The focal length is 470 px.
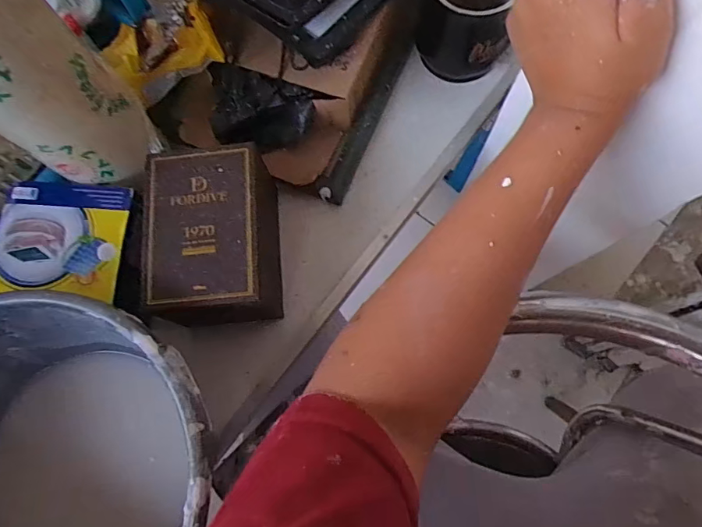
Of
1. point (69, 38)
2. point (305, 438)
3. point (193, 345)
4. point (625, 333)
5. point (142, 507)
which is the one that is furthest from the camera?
point (142, 507)

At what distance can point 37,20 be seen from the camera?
0.885 feet

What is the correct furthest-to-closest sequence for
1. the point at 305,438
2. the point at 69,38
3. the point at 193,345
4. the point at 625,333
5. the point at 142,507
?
the point at 142,507, the point at 193,345, the point at 625,333, the point at 69,38, the point at 305,438

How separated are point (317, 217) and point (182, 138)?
0.144m

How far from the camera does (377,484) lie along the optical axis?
21.6cm

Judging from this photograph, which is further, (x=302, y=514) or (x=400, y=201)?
(x=400, y=201)

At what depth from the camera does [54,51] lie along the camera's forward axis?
27.7 centimetres

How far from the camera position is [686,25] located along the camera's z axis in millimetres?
245

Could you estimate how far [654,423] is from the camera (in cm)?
46.1

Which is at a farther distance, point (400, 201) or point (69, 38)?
point (400, 201)

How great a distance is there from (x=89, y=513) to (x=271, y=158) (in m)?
0.308

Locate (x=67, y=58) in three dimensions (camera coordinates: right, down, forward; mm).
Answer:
(-173, -126, 288)

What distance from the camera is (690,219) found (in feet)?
2.649

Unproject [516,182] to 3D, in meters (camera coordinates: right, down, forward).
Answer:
(0.094, -0.046, 0.268)

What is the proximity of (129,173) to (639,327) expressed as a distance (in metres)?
0.387

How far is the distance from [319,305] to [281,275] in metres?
0.042

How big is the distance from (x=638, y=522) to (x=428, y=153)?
1.216 ft

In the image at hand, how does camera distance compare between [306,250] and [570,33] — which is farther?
[306,250]

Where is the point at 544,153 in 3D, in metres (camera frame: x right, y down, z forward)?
(0.110, -0.062, 0.267)

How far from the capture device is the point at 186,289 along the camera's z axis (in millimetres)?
326

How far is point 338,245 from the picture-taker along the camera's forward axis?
0.411 meters

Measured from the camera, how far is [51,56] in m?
0.275

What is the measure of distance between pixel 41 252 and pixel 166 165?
11.9cm
